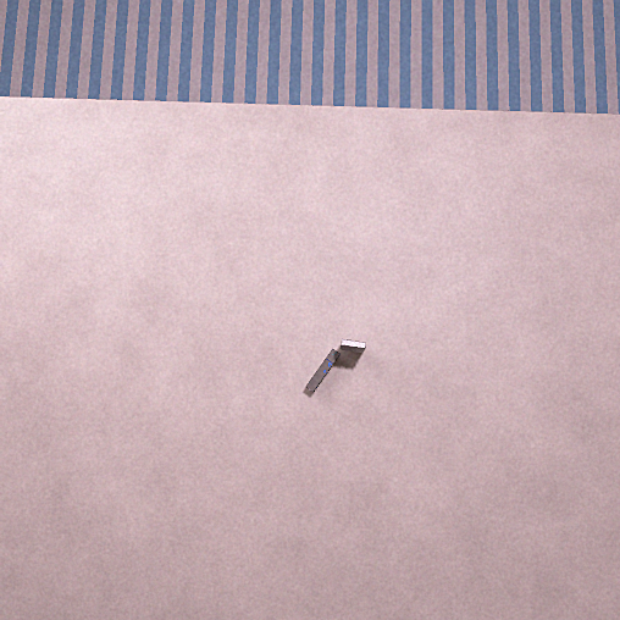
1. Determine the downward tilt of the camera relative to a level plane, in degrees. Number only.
81
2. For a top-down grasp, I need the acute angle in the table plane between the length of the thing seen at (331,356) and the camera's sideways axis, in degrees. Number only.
54
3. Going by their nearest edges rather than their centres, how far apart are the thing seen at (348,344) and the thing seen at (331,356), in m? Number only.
0.005
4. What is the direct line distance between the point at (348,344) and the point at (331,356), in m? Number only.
0.045
